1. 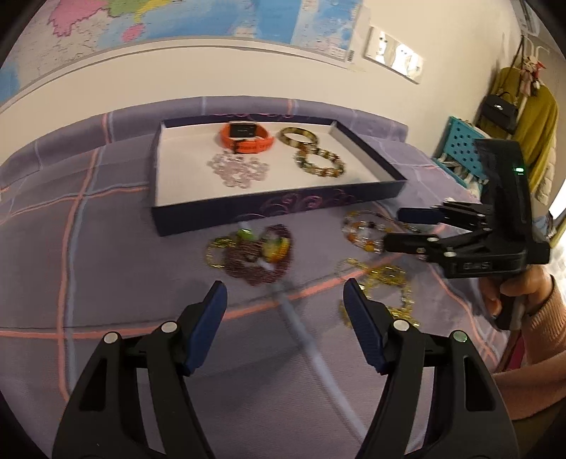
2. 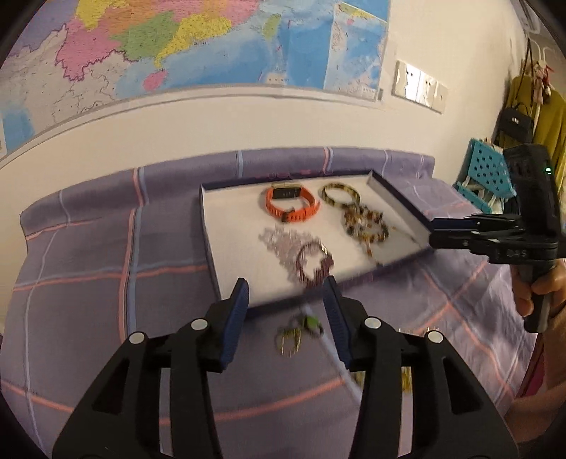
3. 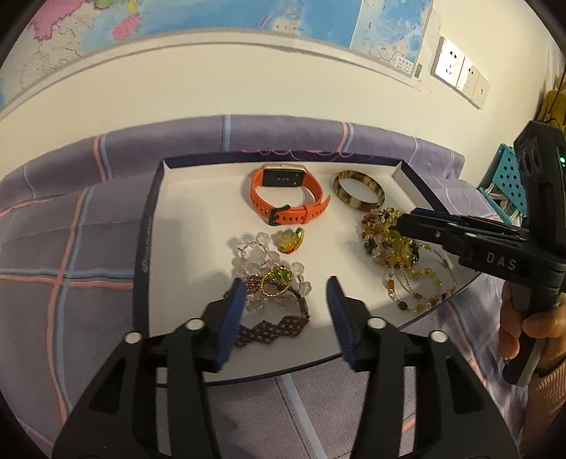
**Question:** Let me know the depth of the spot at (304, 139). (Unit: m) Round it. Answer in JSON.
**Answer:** {"answer_m": 0.27}

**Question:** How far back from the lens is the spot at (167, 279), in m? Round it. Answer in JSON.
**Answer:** {"answer_m": 0.13}

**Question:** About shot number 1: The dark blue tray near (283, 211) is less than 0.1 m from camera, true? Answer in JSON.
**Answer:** {"answer": false}

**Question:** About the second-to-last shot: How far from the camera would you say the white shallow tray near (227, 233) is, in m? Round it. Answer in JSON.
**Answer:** {"answer_m": 0.25}

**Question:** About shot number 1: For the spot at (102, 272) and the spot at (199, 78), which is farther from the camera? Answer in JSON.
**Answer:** {"answer": "spot at (199, 78)"}

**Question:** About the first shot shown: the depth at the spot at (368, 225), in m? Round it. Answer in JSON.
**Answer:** {"answer_m": 0.22}

